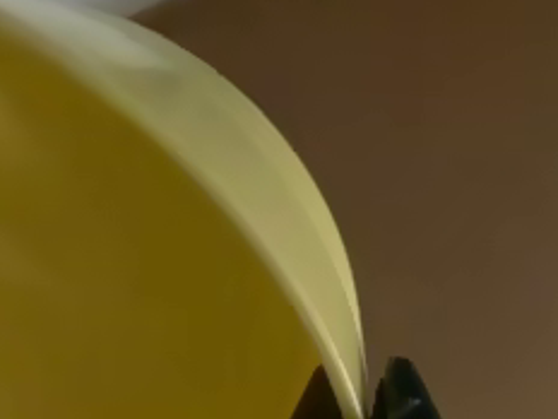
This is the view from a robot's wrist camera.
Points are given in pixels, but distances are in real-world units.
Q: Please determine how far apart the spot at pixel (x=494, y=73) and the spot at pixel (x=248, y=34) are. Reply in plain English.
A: Around 0.343 m.
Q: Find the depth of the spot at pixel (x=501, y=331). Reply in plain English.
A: Looks like 1.076 m.
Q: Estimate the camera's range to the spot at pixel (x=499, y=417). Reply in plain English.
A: Approximately 1.100 m.
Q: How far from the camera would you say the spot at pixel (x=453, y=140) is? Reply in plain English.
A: Its depth is about 1.042 m.
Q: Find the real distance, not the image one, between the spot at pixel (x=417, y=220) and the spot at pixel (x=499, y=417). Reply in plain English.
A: The distance is about 0.301 m.
